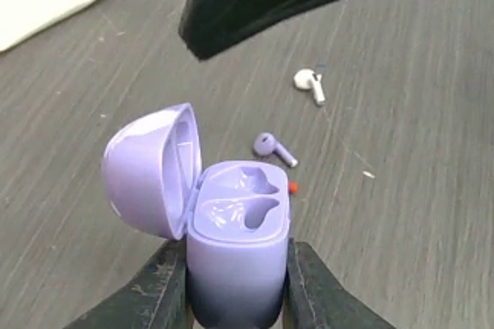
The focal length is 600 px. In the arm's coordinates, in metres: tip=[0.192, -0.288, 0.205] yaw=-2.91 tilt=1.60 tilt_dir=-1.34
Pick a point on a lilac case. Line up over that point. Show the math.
Lilac case: pixel (230, 208)
Where the gripper would land: (232, 249)
Offset right in the picture ≈ -0.001 m
Offset up in the picture ≈ -0.010 m (measured parallel to the ground, though from here the point appears above the landing spot)
Picture right, in the arm's axes = (cos(yaw), sin(yaw)) = (cos(-2.91), sin(-2.91)) = (-0.973, -0.230)
Picture up, in the arm's axes = (-sin(yaw), cos(yaw)) = (0.230, -0.973)
Move = offset right * picture right + offset up * picture up = -0.001 * (-0.973, -0.230) + (-0.010) * (0.230, -0.973) = (-0.001, 0.010) m
Goal = tip + move = (0.192, -0.288) + (-0.001, 0.010) = (0.191, -0.278) m
Length of the move = sqrt((-0.001)^2 + 0.010^2) = 0.010 m
Lined up already (within 0.02 m)? 0.010 < 0.02, so yes
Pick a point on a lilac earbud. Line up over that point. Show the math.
Lilac earbud: pixel (266, 144)
Where the gripper would land: (232, 249)
Offset right in the picture ≈ 0.027 m
Offset up in the picture ≈ 0.207 m
Picture right, in the arm's axes = (cos(yaw), sin(yaw)) = (cos(-2.91), sin(-2.91)) = (-0.973, -0.230)
Picture up, in the arm's axes = (-sin(yaw), cos(yaw)) = (0.230, -0.973)
Move = offset right * picture right + offset up * picture up = 0.027 * (-0.973, -0.230) + 0.207 * (0.230, -0.973) = (0.021, -0.208) m
Goal = tip + move = (0.192, -0.288) + (0.021, -0.208) = (0.213, -0.496) m
Length of the move = sqrt(0.021^2 + (-0.208)^2) = 0.209 m
Lined up already (within 0.02 m)? 0.209 >= 0.02, so no
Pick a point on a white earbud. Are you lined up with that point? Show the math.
White earbud: pixel (308, 80)
Where the gripper would land: (232, 249)
Offset right in the picture ≈ 0.061 m
Offset up in the picture ≈ 0.277 m
Picture right, in the arm's axes = (cos(yaw), sin(yaw)) = (cos(-2.91), sin(-2.91)) = (-0.973, -0.230)
Picture up, in the arm's axes = (-sin(yaw), cos(yaw)) = (0.230, -0.973)
Move = offset right * picture right + offset up * picture up = 0.061 * (-0.973, -0.230) + 0.277 * (0.230, -0.973) = (0.004, -0.284) m
Goal = tip + move = (0.192, -0.288) + (0.004, -0.284) = (0.196, -0.572) m
Length of the move = sqrt(0.004^2 + (-0.284)^2) = 0.284 m
Lined up (within 0.02 m)? 0.284 >= 0.02, so no
